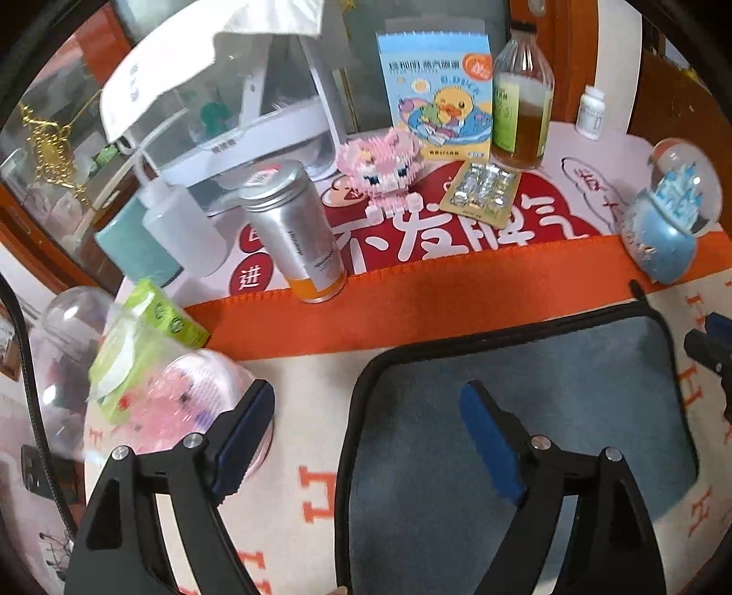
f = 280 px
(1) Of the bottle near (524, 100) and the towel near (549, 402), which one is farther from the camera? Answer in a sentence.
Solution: In this photo, of the towel near (549, 402) and the bottle near (524, 100), the more distant one is the bottle.
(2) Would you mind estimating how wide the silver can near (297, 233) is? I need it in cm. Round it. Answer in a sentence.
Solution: The physical width of the silver can near (297, 233) comes out to 5 centimetres.
